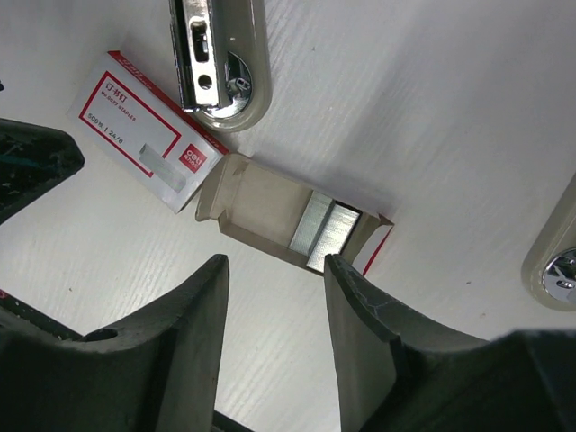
[request] farther from camera: point (368, 407) or point (97, 180)?
[reply] Point (97, 180).
[request] farther from camera: point (91, 184) or point (297, 27)?
[reply] Point (91, 184).
[request] farther from camera: point (461, 26) or point (79, 206)?
[reply] Point (79, 206).
[request] distance from camera to point (206, 226), in mm?
[reply] Approx. 204 millimeters.
[request] Calculate the distance from point (97, 180) to point (368, 407). Give it in mm.
[reply] Approx. 185 millimeters.
